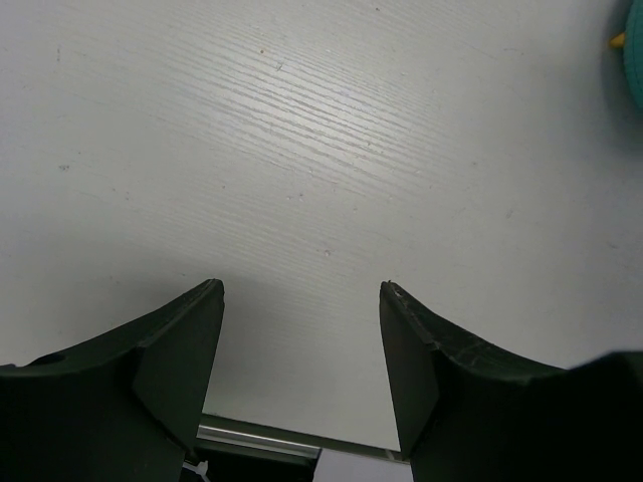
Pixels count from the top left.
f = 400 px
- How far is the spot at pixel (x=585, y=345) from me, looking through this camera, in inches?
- In camera coordinates, the spot at pixel (x=585, y=345) has a depth of 12.9 inches.
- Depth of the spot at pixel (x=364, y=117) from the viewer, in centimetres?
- The distance from the camera to the spot at pixel (x=364, y=117) is 26.2 centimetres.
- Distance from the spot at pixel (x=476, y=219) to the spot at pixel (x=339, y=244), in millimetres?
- Going straight from the spot at pixel (x=339, y=244) to the spot at pixel (x=476, y=219) covers 106 millimetres.
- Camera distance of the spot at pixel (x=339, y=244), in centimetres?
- Seen from the camera, the spot at pixel (x=339, y=244) lies at a depth of 27.2 centimetres.
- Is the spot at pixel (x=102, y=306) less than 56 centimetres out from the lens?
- yep
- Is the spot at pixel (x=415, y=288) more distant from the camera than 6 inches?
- yep
